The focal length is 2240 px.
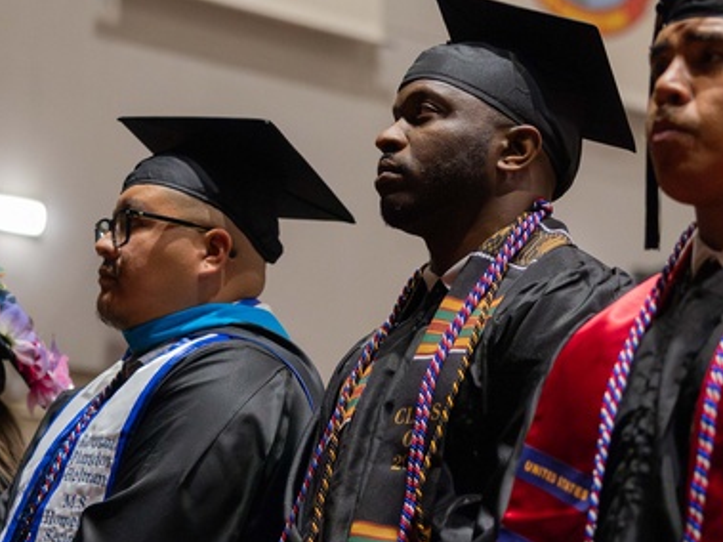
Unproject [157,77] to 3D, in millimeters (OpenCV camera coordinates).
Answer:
(-786, -747, 8635)

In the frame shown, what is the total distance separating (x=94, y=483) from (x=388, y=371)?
0.73m

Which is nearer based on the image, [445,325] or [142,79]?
[445,325]

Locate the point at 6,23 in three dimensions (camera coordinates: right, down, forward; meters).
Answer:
(-1.31, -0.91, 8.30)

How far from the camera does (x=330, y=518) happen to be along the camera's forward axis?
358 cm

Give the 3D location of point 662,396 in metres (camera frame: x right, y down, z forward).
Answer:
(0.37, 0.16, 2.77)

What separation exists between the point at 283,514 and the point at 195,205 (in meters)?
0.72

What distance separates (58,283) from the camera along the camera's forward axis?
8244 millimetres

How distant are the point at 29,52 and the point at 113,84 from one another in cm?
35

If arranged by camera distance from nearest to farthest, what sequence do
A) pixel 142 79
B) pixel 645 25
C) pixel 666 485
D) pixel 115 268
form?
1. pixel 666 485
2. pixel 115 268
3. pixel 142 79
4. pixel 645 25

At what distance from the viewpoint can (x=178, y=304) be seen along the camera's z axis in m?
4.41

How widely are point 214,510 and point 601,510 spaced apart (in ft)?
4.30

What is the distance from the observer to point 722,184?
293cm

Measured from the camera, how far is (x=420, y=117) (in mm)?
3839

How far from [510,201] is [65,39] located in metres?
4.88

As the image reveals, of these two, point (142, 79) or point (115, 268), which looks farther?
point (142, 79)

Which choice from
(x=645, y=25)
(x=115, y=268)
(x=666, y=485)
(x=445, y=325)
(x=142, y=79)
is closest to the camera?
(x=666, y=485)

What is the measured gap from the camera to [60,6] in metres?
8.44

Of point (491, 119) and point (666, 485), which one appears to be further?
point (491, 119)

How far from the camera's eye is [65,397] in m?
4.69

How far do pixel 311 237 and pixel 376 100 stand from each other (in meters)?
0.70

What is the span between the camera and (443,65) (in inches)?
153

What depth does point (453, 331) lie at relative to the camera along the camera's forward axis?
354cm
